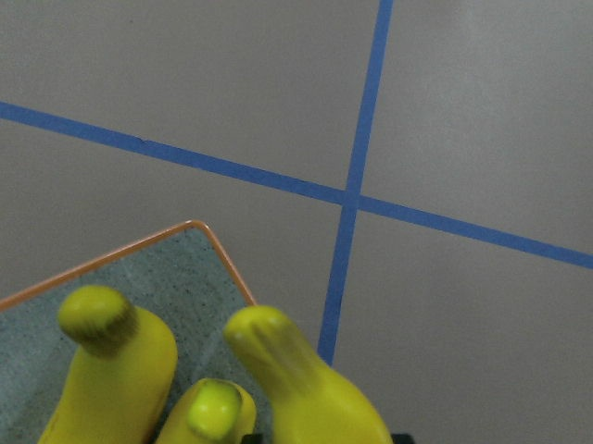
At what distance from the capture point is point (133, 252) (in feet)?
0.607

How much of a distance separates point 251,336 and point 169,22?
241mm

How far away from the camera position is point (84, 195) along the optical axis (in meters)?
0.246

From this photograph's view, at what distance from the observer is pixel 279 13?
302mm

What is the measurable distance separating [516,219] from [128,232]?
0.821 ft

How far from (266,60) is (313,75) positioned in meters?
0.033

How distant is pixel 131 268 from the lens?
0.603 ft

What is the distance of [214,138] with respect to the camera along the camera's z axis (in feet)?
0.882

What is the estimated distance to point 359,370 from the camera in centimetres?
24.7

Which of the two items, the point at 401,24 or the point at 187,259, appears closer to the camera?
the point at 187,259

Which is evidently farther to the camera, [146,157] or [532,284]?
[532,284]

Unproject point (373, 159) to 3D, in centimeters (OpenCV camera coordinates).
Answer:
(5.1, -4.3, 28.5)

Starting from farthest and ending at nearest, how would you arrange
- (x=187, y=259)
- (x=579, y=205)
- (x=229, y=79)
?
1. (x=579, y=205)
2. (x=229, y=79)
3. (x=187, y=259)

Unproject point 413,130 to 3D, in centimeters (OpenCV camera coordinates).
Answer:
(8.1, -6.4, 29.7)

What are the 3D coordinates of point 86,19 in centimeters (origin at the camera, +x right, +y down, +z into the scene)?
(-13.4, -13.1, 27.4)

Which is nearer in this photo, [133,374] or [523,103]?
[133,374]

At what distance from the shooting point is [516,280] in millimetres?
281

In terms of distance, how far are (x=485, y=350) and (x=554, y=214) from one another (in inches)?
4.41

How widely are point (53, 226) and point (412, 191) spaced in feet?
0.715

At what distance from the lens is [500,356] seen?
26.5 centimetres

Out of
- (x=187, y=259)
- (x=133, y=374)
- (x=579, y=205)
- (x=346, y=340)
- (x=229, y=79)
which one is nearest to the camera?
(x=133, y=374)

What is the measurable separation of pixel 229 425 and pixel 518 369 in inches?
8.21

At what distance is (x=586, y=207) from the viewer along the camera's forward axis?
1.004ft
